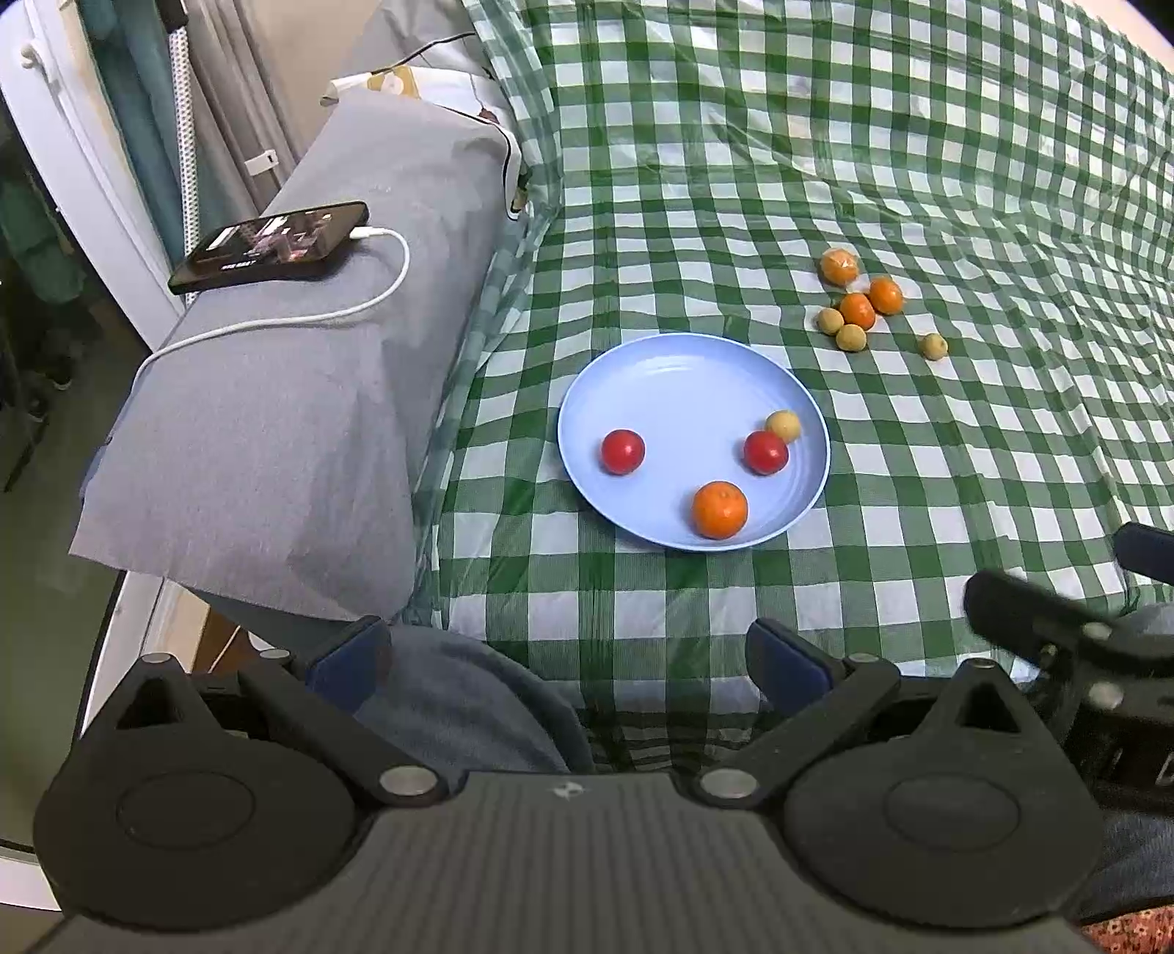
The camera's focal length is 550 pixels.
Which way would a fan aimed from the orange at [719, 505] at the phone push the air, left or right as seen by the camera?
left

Excluding the object nearer the right edge of the view, which one remains, the phone or the red tomato at [621, 452]?
the phone

